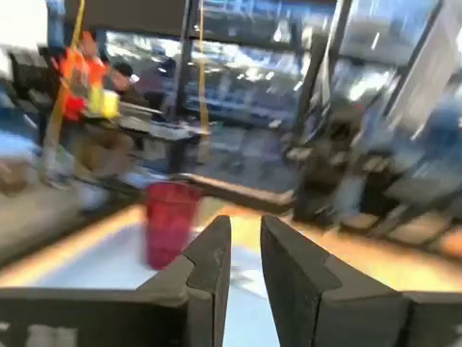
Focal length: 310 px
Query: How far does the hand need to go straight ahead to be even with the dark red cup at (166, 191)?
Result: 0.348 m
Query: which way to nudge the arm for the dark red cup at (166, 191), left or right
Result: Left
